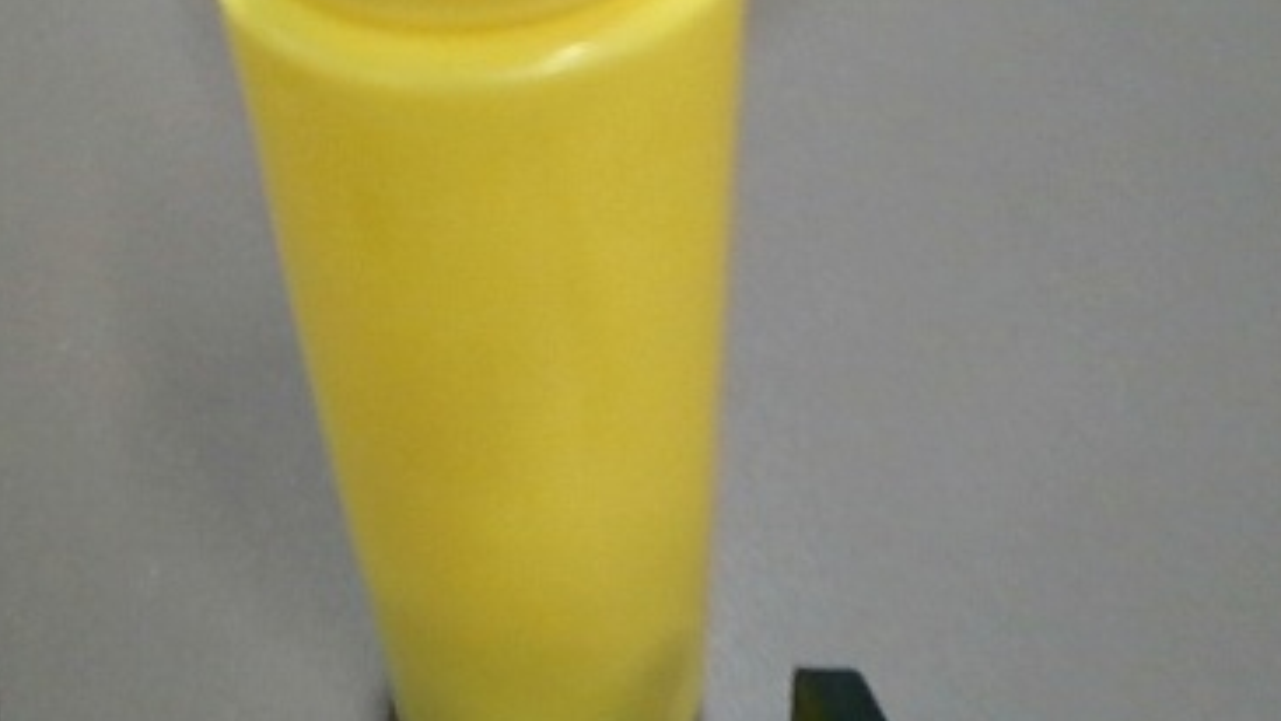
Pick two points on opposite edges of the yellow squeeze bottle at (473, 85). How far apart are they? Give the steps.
Real size ≈ 4.4 cm
Opposite edges: (239, 71), (735, 102)
Size in pixels = √((735 - 239)² + (102 - 71)²) = 497 px
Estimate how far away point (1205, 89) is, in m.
0.312
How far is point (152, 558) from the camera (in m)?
0.234
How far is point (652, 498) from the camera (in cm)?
15.0
